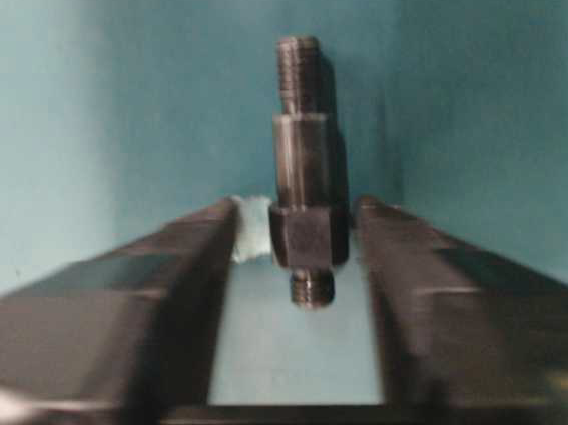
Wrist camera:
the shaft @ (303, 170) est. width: 1.8 cm
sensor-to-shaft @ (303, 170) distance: 16.8 cm
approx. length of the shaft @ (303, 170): 6.6 cm
